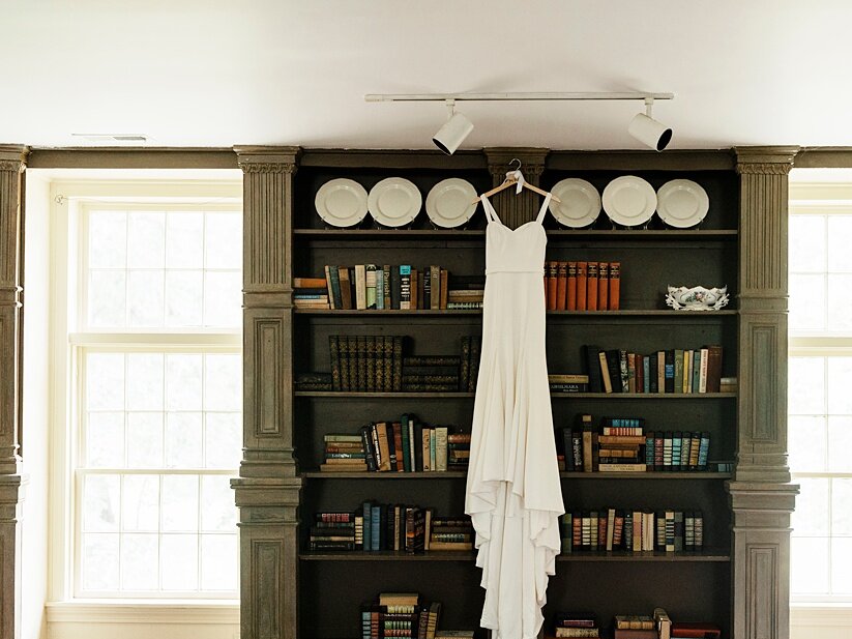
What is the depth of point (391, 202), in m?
4.918
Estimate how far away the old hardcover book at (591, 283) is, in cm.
489.5
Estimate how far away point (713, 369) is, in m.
4.898
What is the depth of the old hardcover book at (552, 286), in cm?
488.3
